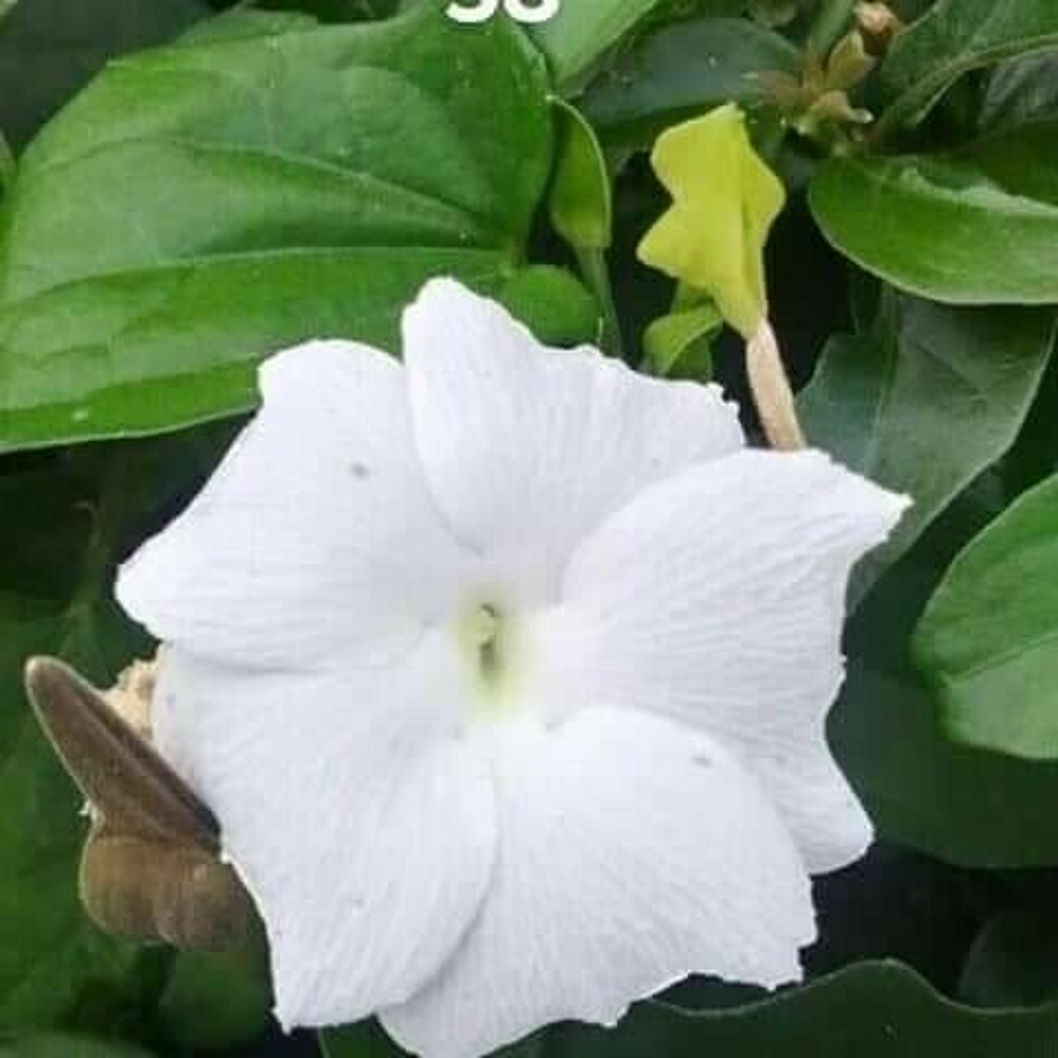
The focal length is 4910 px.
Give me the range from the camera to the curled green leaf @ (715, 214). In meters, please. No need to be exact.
0.32 meters
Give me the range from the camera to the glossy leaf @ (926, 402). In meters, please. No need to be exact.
0.34 meters
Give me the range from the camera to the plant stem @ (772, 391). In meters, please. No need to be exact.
0.32 meters
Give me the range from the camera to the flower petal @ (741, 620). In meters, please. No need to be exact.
0.31 meters
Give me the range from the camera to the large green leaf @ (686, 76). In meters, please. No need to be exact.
0.35 meters
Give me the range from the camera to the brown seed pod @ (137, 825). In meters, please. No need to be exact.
0.32 meters
